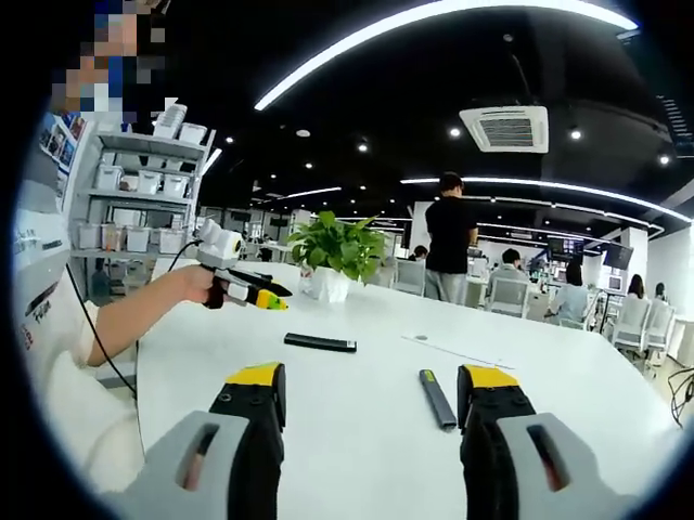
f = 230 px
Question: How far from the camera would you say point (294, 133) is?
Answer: 3.32 m.

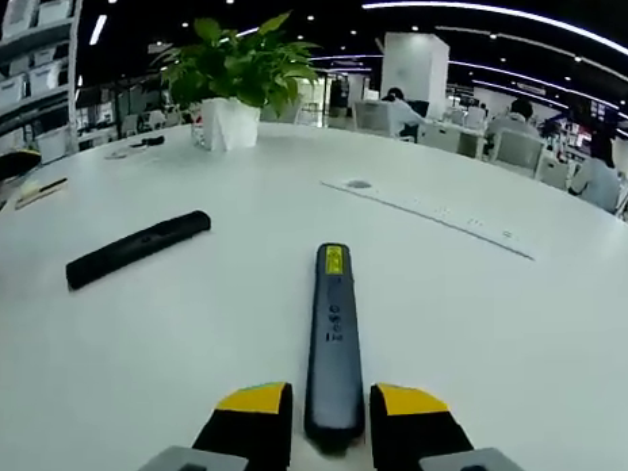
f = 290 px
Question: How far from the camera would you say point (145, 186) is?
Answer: 0.42 m.

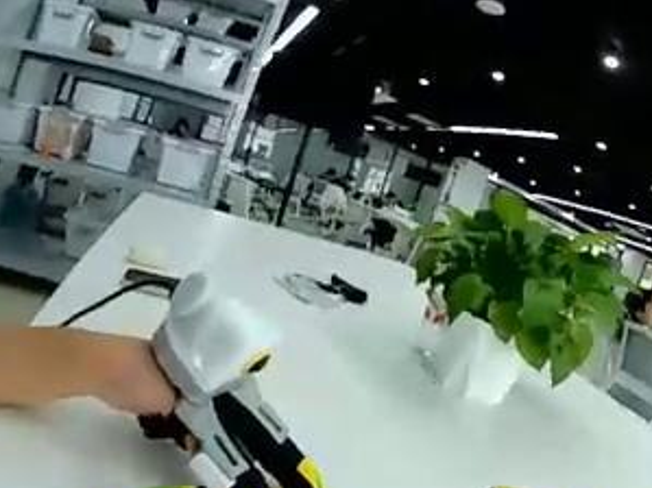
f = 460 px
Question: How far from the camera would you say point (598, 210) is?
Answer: 5.03 m.

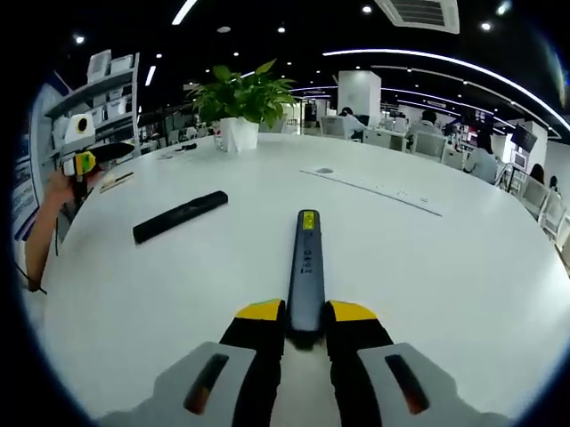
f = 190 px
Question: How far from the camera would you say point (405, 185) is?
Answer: 0.35 m.

